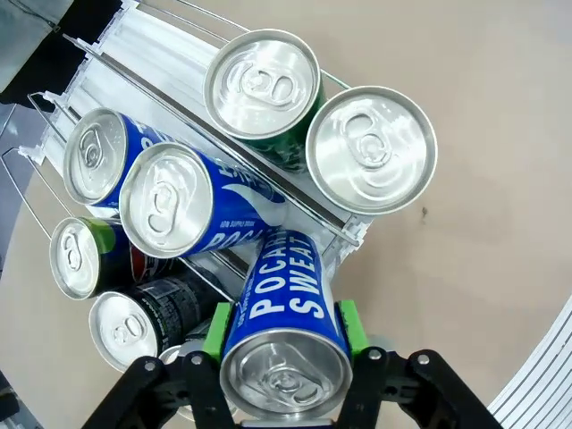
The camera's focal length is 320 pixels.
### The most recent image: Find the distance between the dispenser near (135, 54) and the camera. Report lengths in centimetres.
29.4 cm

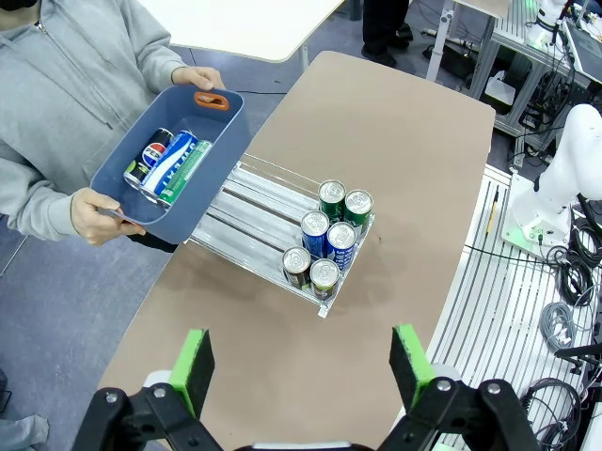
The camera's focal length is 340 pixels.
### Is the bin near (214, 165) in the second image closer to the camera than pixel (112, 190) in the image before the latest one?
No

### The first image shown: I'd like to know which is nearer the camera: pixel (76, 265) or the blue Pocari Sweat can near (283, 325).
The blue Pocari Sweat can near (283, 325)

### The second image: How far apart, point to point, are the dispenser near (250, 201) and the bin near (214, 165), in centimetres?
23.0 cm

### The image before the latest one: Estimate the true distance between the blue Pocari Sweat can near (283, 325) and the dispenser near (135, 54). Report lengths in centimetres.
33.1 cm

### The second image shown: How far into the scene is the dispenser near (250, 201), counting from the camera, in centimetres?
79.4 cm

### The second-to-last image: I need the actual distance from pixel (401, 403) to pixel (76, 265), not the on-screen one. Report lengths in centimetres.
19.1 cm

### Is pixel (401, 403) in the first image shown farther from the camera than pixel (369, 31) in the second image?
No

